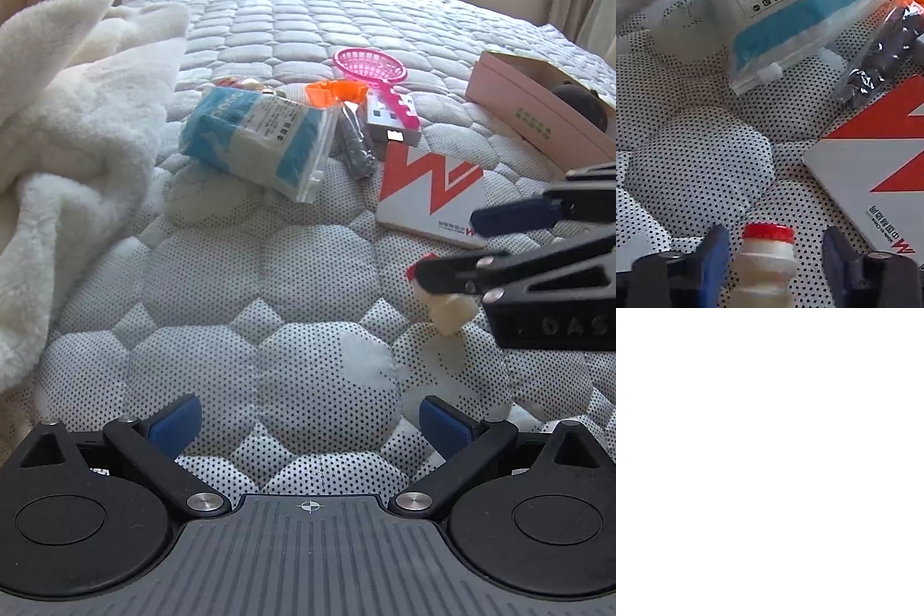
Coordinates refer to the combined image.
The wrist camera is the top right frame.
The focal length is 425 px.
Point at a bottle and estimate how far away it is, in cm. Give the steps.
Position in the image: (762, 281)
Edge pixels: (735, 276), (792, 280)
Size in pixels = sqrt((792 - 735)**2 + (280 - 276)**2) = 57 px
True size ~ 2.2 cm
Depth = focal length * true size / size in pixels = 425 * 2.2 / 57 = 16.4 cm
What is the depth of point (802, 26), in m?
0.222
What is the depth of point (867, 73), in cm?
21.8
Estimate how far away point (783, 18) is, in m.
0.219
